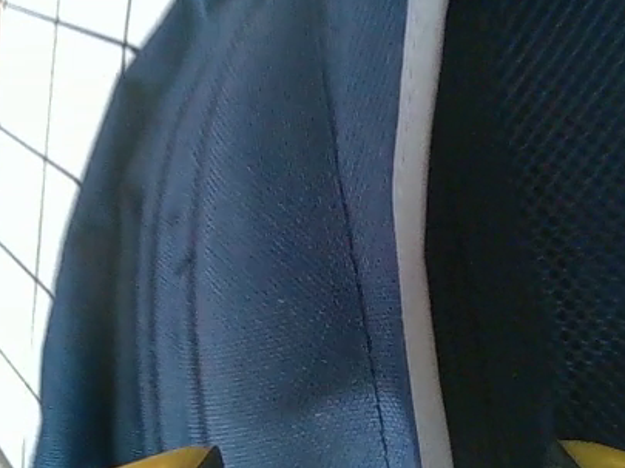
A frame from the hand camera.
The spot at 6,50 — depth? Roughly is fine.
About 52 centimeters.
Guess how far the spot at 36,267 is from the lens. Roughly is fine.
About 51 centimeters.
Give an estimate of the distance between the spot at 19,70 and the spot at 19,45. Roughly is fine.
About 2 centimeters.
Less than 20 centimeters between the lens and the spot at 536,465? True or false?
True.
